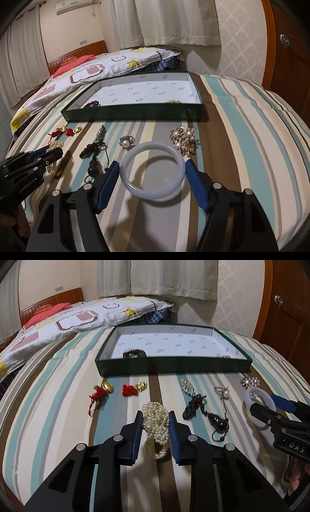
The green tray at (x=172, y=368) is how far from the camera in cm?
21.7

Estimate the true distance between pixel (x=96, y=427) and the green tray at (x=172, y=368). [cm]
15.4

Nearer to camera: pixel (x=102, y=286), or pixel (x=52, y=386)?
pixel (x=52, y=386)

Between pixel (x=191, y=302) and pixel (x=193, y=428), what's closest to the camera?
pixel (x=193, y=428)

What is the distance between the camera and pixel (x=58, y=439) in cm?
11.8

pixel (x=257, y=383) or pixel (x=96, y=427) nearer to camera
pixel (x=96, y=427)

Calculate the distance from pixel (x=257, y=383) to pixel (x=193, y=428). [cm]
17.0

